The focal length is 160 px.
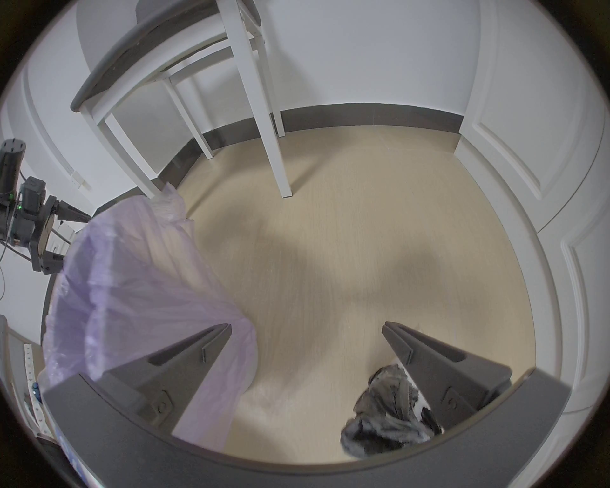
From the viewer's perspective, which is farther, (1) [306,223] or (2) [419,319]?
(1) [306,223]

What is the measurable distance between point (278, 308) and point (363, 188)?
0.328 metres

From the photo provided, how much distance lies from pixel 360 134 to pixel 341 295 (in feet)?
1.869

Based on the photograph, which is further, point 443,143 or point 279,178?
point 443,143

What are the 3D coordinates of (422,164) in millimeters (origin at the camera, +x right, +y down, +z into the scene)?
(355, -241, 401)

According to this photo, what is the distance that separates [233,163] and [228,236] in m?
0.343

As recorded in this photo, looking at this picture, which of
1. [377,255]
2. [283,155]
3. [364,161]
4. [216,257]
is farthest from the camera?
[283,155]

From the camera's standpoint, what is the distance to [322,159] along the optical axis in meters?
0.463

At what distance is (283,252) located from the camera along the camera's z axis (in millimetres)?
322

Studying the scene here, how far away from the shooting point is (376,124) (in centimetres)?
55.0

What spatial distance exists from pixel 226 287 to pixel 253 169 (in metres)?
0.376

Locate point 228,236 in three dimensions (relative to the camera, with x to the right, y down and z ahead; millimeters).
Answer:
(-178, -18, 365)

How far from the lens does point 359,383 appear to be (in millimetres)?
191

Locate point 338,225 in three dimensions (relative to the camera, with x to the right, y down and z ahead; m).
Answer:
(0.070, -0.039, 0.334)

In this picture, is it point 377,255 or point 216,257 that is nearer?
point 377,255

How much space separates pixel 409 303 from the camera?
0.776ft

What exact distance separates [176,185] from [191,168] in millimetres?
118

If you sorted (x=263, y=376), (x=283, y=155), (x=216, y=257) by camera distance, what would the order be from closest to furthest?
(x=263, y=376) < (x=216, y=257) < (x=283, y=155)

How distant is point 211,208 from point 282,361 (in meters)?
0.424

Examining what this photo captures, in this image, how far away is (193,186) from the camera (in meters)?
0.519

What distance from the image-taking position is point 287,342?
239mm

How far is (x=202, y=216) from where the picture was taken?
420 millimetres

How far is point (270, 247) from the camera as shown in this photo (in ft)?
1.092
